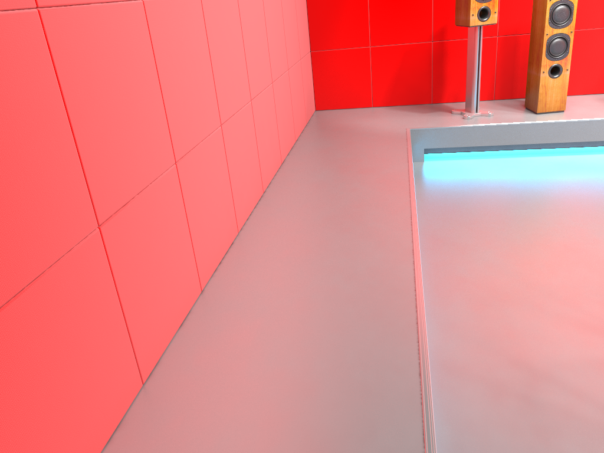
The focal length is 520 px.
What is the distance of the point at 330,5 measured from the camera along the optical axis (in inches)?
166

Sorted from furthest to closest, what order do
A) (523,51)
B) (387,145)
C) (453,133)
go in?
1. (523,51)
2. (453,133)
3. (387,145)

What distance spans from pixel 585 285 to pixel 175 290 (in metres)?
1.67

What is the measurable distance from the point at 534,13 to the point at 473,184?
1.39 m

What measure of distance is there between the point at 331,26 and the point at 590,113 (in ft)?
6.79

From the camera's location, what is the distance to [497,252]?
252 cm

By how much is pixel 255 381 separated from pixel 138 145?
2.45 ft

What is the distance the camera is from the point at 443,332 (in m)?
1.99

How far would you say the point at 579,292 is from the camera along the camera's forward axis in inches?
84.5

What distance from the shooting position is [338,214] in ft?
8.13

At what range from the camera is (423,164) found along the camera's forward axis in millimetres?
3794

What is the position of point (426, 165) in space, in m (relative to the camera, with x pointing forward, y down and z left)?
(3.77, -0.44, -0.89)

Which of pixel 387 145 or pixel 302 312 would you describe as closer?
pixel 302 312

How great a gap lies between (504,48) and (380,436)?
3.76 metres

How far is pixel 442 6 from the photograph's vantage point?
4100 millimetres

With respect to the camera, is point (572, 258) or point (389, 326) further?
point (572, 258)

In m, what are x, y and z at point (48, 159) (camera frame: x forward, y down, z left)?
(1.11, -0.14, 0.54)

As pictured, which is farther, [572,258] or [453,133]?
[453,133]

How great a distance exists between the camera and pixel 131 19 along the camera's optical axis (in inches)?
57.5

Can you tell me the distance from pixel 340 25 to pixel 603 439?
3.63 m

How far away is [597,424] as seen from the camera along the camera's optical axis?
1.53 m

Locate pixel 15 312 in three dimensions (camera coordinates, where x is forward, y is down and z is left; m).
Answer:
(1.00, 0.17, 0.55)

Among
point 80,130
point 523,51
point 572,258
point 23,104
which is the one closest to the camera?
point 23,104
